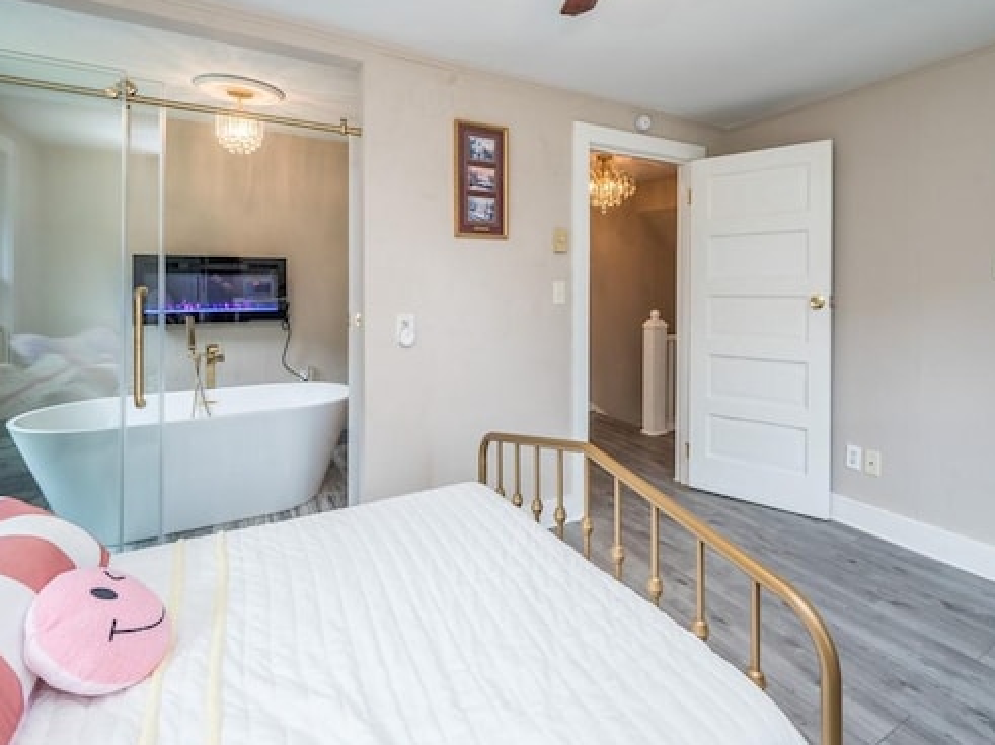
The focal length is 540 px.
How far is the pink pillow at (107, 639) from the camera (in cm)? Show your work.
Endpoints: (23, 631), (173, 631)
Physical size ≈ 24.0 cm
Size in the image = 173 - 23 = 150 px
Depth = focal length * physical size / size in the image = 540 * 24.0 / 150 = 86.4 cm
